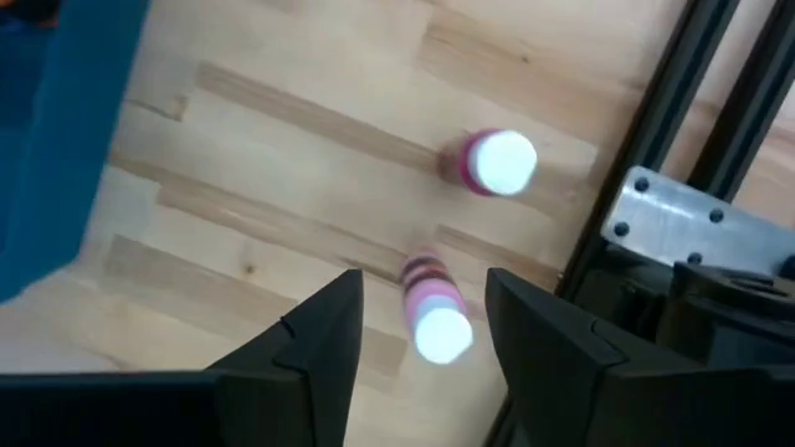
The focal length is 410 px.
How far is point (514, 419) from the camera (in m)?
0.287
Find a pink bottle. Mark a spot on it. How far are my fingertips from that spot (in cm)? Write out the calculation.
Where the fingertips would meet: pixel (435, 289), depth ~ 10.9 cm
Pink bottle: pixel (437, 322), depth ~ 18.5 cm
Forward = object depth - fingertip depth = 18.5 - 10.9 = 7.6 cm
Right of the fingertips ~ 0.8 cm
Down from the fingertips ~ 2.8 cm
Total distance = sqrt(forward**2 + right**2 + down**2) = sqrt(7.6**2 + 0.8**2 + 2.8**2) = 8.1 cm
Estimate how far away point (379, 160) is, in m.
0.273
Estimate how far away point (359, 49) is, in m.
0.262
